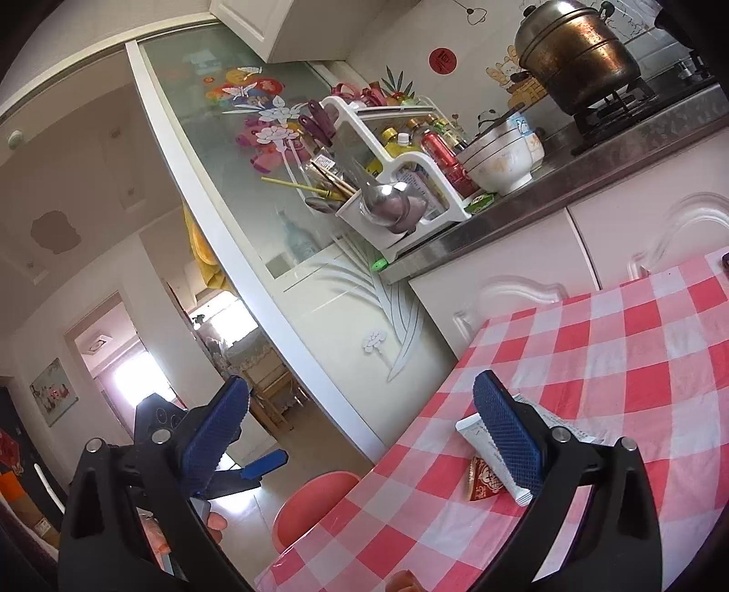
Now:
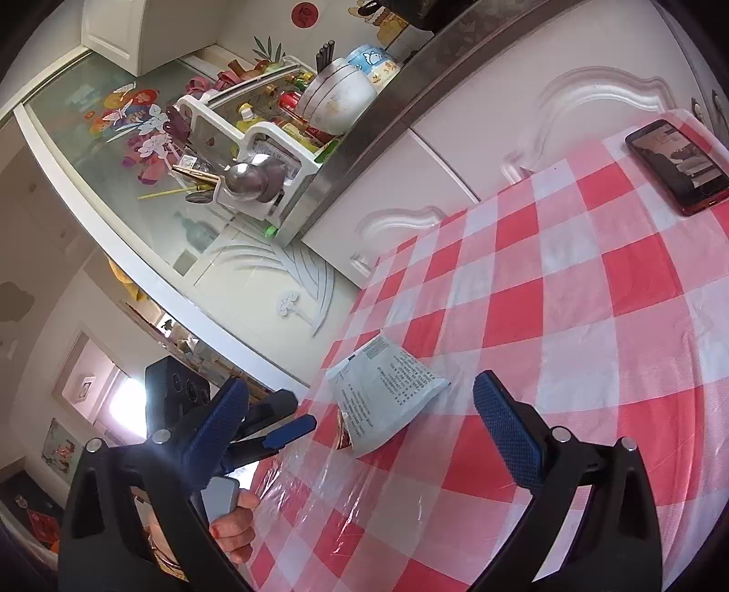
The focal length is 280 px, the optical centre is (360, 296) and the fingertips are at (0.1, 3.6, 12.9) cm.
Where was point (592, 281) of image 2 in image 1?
[702, 365]
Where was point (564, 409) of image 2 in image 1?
[689, 452]
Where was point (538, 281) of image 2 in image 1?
[665, 364]
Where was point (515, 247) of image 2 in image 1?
[644, 334]
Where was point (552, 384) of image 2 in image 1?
[681, 436]
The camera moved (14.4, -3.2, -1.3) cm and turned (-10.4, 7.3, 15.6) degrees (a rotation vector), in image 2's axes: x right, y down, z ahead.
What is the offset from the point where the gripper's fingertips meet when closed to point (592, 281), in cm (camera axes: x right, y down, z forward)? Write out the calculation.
Same point in image 1: (702, 365)
Lens distortion: too large to triangulate
Depth ≈ 14.8 cm
Right of the camera ≈ 16.5 cm
Down from the camera ≈ -1.1 cm
From the fingertips = (right, down, depth) - fingertips = (16.5, -1.1, 14.8) - (0.1, 3.6, 12.9) = (16.4, -4.7, 1.9) cm
Between the fingers? no
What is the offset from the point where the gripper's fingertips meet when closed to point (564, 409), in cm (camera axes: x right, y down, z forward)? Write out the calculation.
Same point in image 1: (689, 452)
Lens distortion: too large to triangulate
Depth ≈ 12.0 cm
Right of the camera ≈ 11.8 cm
Down from the camera ≈ 6.5 cm
From the fingertips = (right, down, depth) - fingertips = (11.8, 6.5, 12.0) - (0.1, 3.6, 12.9) = (11.7, 2.9, -0.9) cm
Between the fingers? no
